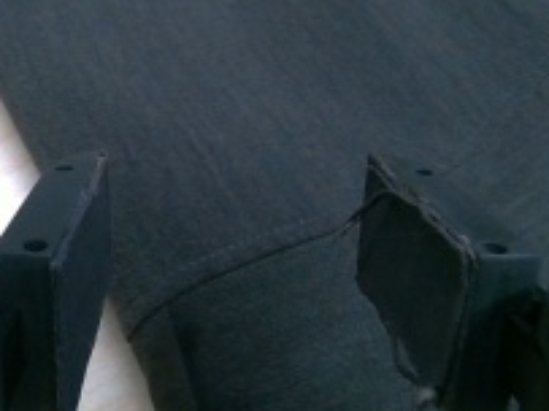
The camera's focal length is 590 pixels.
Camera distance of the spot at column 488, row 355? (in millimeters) About 81 millimeters.
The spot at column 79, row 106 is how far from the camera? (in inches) That's 6.8 inches.
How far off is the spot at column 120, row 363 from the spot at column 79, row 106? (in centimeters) It comes to 8.0 centimeters.
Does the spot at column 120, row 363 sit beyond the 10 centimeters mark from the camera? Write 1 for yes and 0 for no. 1
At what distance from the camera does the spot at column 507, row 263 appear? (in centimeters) Around 7.6 centimeters.
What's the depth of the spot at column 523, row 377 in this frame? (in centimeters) Roughly 7.6 centimeters.
